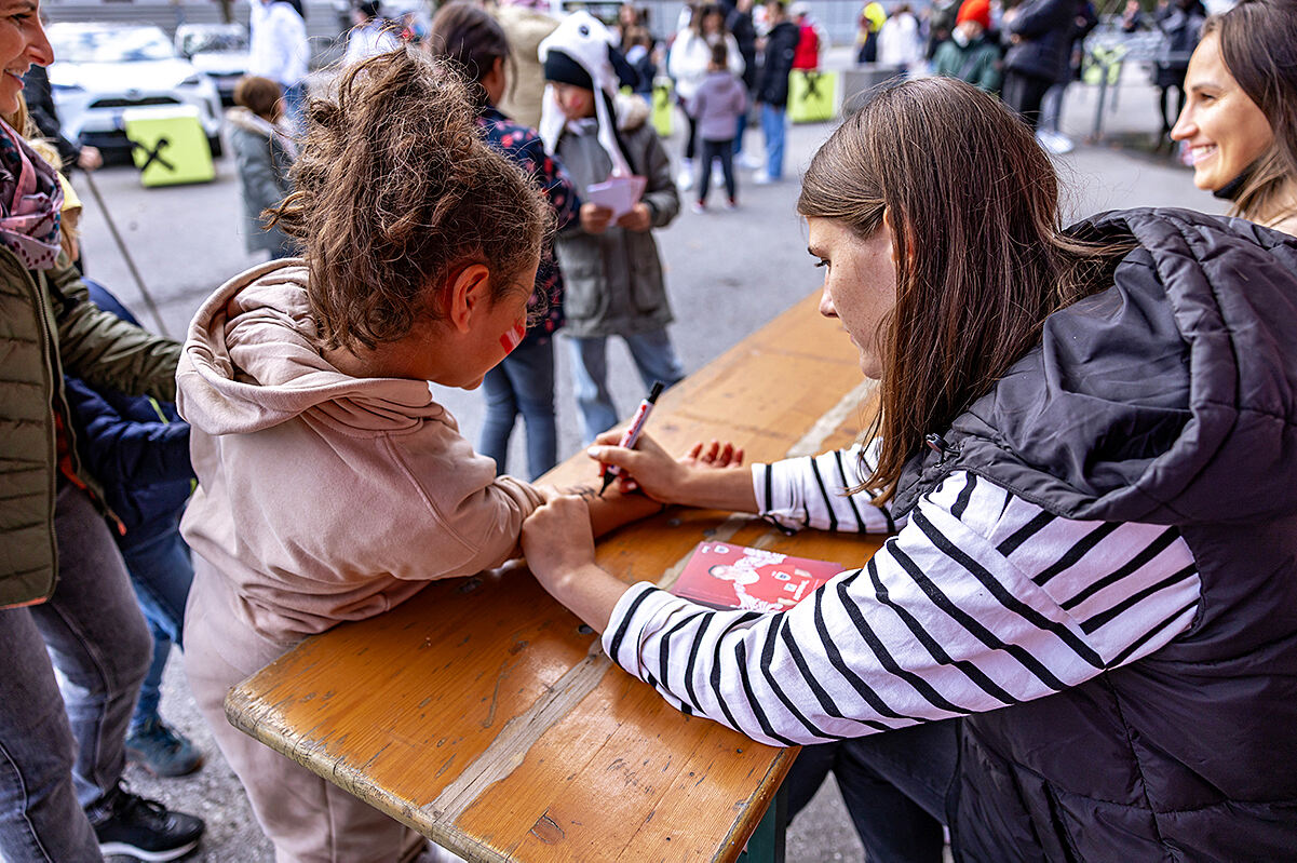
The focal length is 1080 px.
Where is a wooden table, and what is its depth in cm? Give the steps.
Position in the image: (542, 684)
Edge pixels: (392, 813), (864, 393)
Apparent size = √((864 − 392)² + (813 − 393)²) = 632 px
Physical size ≈ 46.7 cm
Distance from the camera = focal length × physical size ÷ apparent size = 1080 × 46.7 ÷ 632 = 79.8 cm
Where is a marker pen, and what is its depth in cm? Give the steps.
Position in the image: (632, 432)
Edge pixels: (599, 496), (659, 380)
Apparent size = √((659 − 599)² + (496 − 380)²) = 131 px
Physical size ≈ 12.4 cm
Distance from the camera = focal length × physical size ÷ apparent size = 1080 × 12.4 ÷ 131 = 102.2 cm
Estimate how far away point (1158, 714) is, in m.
0.70
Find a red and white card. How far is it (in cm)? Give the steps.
Position in the image: (750, 578)
Edge pixels: (678, 578), (840, 571)
Apparent size = √((840 − 678)² + (578 − 571)²) = 162 px
Physical size ≈ 13.9 cm
Distance from the camera = focal length × physical size ÷ apparent size = 1080 × 13.9 ÷ 162 = 92.7 cm
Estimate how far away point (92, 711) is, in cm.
115.8
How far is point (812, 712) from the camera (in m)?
0.72
